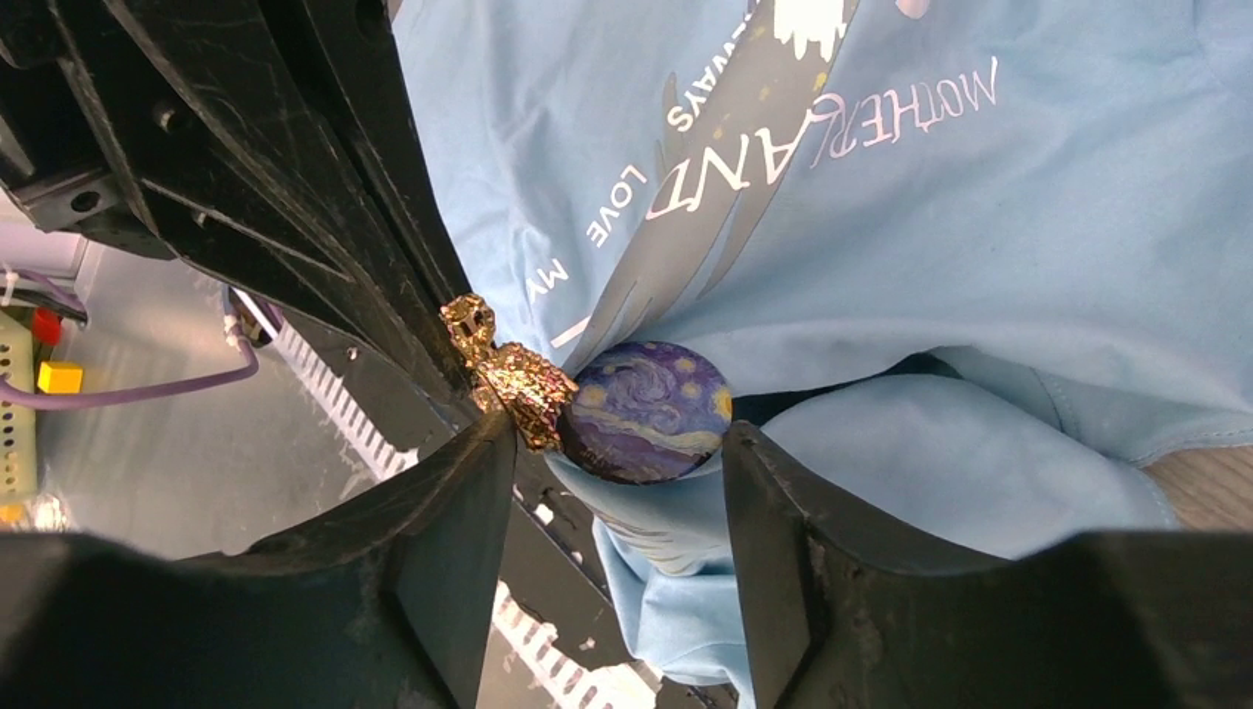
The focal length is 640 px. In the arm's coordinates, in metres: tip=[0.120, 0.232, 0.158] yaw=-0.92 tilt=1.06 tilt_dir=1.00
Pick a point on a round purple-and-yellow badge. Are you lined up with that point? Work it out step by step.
Round purple-and-yellow badge: at (644, 411)
Going straight down, the gripper lands at: (617, 428)
Gap right in the picture ≈ 0.004 m
Gap up in the picture ≈ 0.004 m
Picture right, in the arm's axes = (cos(yaw), sin(yaw)) = (cos(-0.92), sin(-0.92)) = (0.606, -0.796)
Picture up, in the arm's axes = (-sin(yaw), cos(yaw)) = (0.796, 0.606)
Move = gap right × picture right + gap up × picture up = 0.004 × (0.606, -0.796) + 0.004 × (0.796, 0.606) = (0.006, -0.001) m
Goal = tip + move = (0.120, 0.232) + (0.006, -0.001) = (0.126, 0.231) m
Distance to move = √(0.006² + (-0.001)²) = 0.006 m
Lined up (within 0.02 m)? 0.006 < 0.02, so yes
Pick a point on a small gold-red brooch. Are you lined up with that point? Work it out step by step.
Small gold-red brooch: at (510, 377)
Going straight down, the gripper lands at: (617, 428)
Gap right in the picture ≈ -0.015 m
Gap up in the picture ≈ 0.012 m
Picture right, in the arm's axes = (cos(yaw), sin(yaw)) = (cos(-0.92), sin(-0.92)) = (0.606, -0.796)
Picture up, in the arm's axes = (-sin(yaw), cos(yaw)) = (0.796, 0.606)
Move = gap right × picture right + gap up × picture up = -0.015 × (0.606, -0.796) + 0.012 × (0.796, 0.606) = (0.000, 0.019) m
Goal = tip + move = (0.120, 0.232) + (0.000, 0.019) = (0.120, 0.251) m
Distance to move = √(0.000² + 0.019²) = 0.019 m
Lined up (within 0.02 m)? 0.019 < 0.02, so yes
